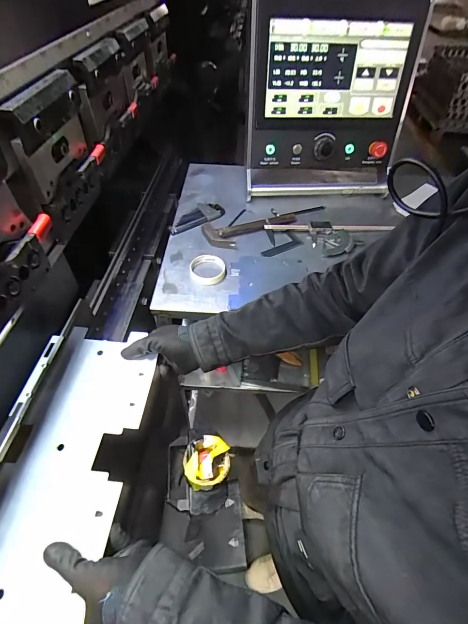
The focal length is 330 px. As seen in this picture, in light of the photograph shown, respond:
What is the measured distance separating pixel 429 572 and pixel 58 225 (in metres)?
0.547

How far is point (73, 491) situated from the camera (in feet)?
1.353

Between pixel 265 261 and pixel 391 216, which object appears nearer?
pixel 265 261

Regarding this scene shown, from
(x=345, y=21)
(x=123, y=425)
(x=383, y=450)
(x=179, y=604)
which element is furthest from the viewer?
(x=345, y=21)

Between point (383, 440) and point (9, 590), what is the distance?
41.5cm

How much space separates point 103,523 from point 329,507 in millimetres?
267

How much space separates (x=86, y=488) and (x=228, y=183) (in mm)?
878

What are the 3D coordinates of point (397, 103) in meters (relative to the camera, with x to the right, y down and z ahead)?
(0.434, -0.551, 0.874)

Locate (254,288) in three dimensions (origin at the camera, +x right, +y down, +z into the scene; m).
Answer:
(0.047, -0.053, 0.749)

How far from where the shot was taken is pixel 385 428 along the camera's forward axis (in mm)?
283

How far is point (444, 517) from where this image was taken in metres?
0.210

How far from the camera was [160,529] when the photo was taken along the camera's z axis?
1244 mm

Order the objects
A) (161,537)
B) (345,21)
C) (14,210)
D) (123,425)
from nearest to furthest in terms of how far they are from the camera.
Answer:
(14,210)
(123,425)
(345,21)
(161,537)

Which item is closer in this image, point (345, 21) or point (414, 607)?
point (414, 607)

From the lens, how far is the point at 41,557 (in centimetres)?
36.9

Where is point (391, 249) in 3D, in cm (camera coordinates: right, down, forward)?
(18.9, -7.5, 39.7)

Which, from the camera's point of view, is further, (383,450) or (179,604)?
(179,604)

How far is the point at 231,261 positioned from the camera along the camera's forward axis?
2.608ft

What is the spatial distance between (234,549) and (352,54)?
1.499 metres

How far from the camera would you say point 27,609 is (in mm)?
342

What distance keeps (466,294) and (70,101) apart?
52.8 centimetres

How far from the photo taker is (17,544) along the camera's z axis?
37.5 centimetres

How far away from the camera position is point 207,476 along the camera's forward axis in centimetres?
60.1
